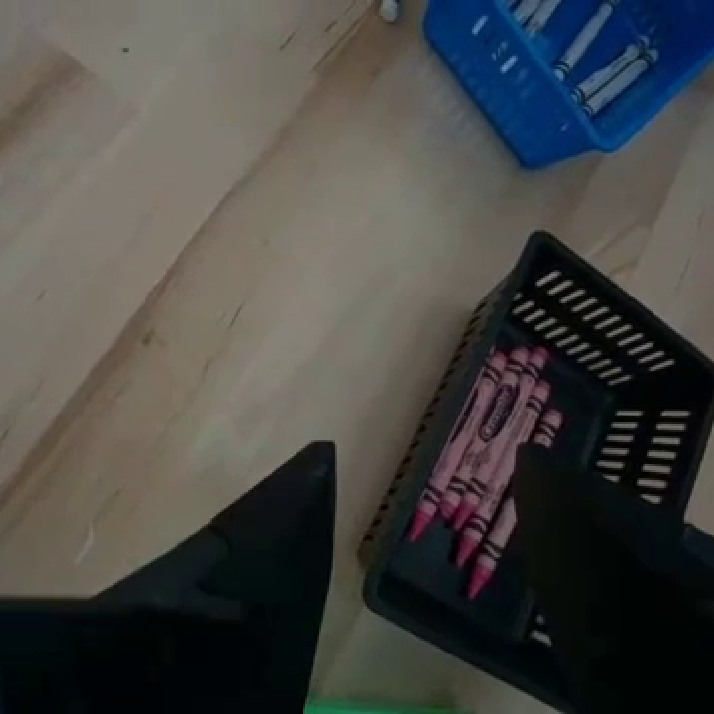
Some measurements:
Tell me how much farther the gripper must advance to line up with the magenta-red crayon at pixel 496,415.
[A] 163 millimeters
[B] 351 millimeters
[C] 753 millimeters
A

Please say whether the magenta-red crayon at pixel 496,415 lies to the right of the robot's hand.
[A] No
[B] Yes
B

Can you tell how far the blue basket at pixel 496,58 is from the camera?
[A] 279 millimeters
[B] 150 millimeters
A

Could you estimate how far the black basket at pixel 637,385 is from the fingertips of the gripper?
[A] 439 millimeters
[B] 222 millimeters
[C] 1716 millimeters
[D] 868 millimeters
B

Starting from the current fingertip position, how should the arm move in the gripper frame to reach the red crayon at pixel 482,564?
[A] 37 millimeters left; 117 millimeters down; 129 millimeters forward
[B] 37 millimeters right; 117 millimeters down; 129 millimeters forward
[C] 37 millimeters right; 117 millimeters up; 129 millimeters forward
[D] 37 millimeters left; 117 millimeters up; 129 millimeters forward
B

Looking through the gripper camera, what's the vertical distance between the gripper's aim line and the blue basket at pixel 496,58?
[A] 85 millimeters down
[B] 85 millimeters up
B

